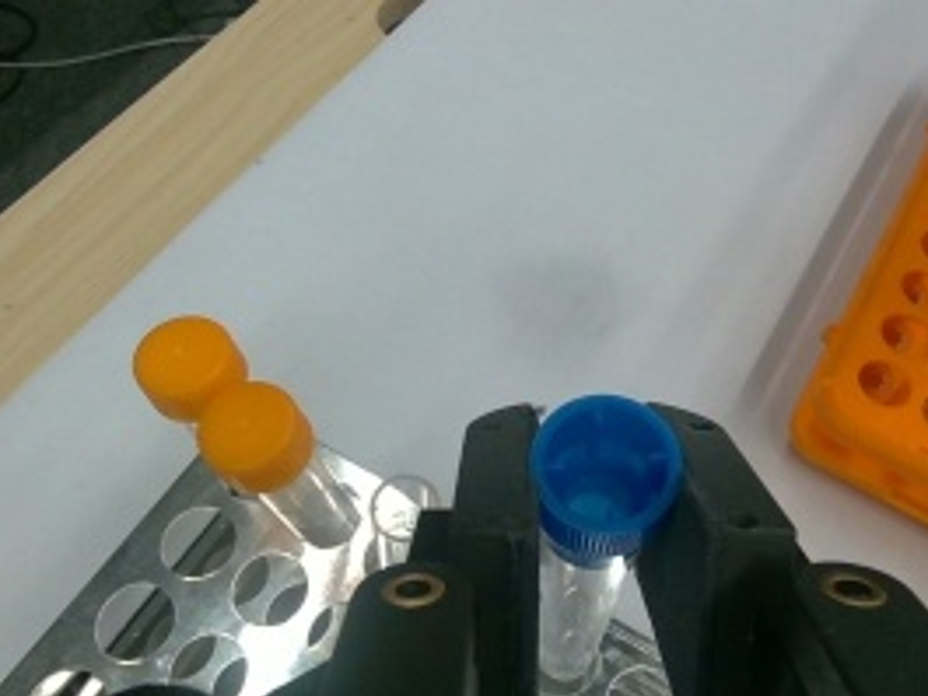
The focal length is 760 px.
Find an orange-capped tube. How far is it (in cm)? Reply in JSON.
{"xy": [257, 442], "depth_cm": 14.7}
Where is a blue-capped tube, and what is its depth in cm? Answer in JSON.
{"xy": [604, 456], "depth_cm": 9.5}
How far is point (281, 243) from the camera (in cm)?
32.8
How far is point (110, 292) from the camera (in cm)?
34.0
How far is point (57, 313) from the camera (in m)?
0.33
